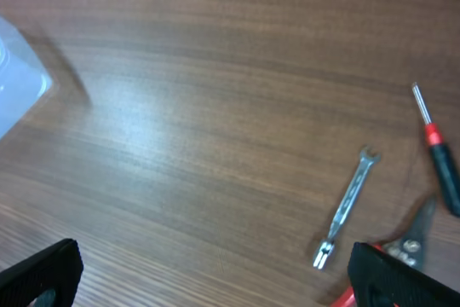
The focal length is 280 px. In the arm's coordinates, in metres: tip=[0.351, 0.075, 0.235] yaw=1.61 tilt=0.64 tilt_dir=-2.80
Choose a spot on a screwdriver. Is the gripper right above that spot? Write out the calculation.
Screwdriver: pixel (445, 170)
Where the gripper would land: (260, 216)
Offset right in the picture: about 0.191 m
Offset up in the picture: about 0.049 m
Picture right, in the arm's axes = (cos(yaw), sin(yaw)) = (cos(1.61), sin(1.61)) = (-0.039, 0.999)
Picture up, in the arm's axes = (-sin(yaw), cos(yaw)) = (-0.999, -0.039)
Move = offset right * picture right + offset up * picture up = 0.191 * (-0.039, 0.999) + 0.049 * (-0.999, -0.039) = (-0.056, 0.189) m
Goal = tip + move = (0.351, 0.075) + (-0.056, 0.189) = (0.295, 0.264) m
Length of the move = sqrt((-0.056)^2 + 0.189^2) = 0.197 m
Lined up (within 0.02 m)? 0.197 >= 0.02, so no
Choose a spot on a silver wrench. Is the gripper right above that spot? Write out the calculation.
Silver wrench: pixel (346, 209)
Where the gripper would land: (260, 216)
Offset right in the picture: about 0.096 m
Offset up in the picture: about 0.009 m
Picture right, in the arm's axes = (cos(yaw), sin(yaw)) = (cos(1.61), sin(1.61)) = (-0.039, 0.999)
Picture up, in the arm's axes = (-sin(yaw), cos(yaw)) = (-0.999, -0.039)
Move = offset right * picture right + offset up * picture up = 0.096 * (-0.039, 0.999) + 0.009 * (-0.999, -0.039) = (-0.013, 0.096) m
Goal = tip + move = (0.351, 0.075) + (-0.013, 0.096) = (0.338, 0.171) m
Length of the move = sqrt((-0.013)^2 + 0.096^2) = 0.097 m
Lined up (within 0.02 m)? 0.097 >= 0.02, so no
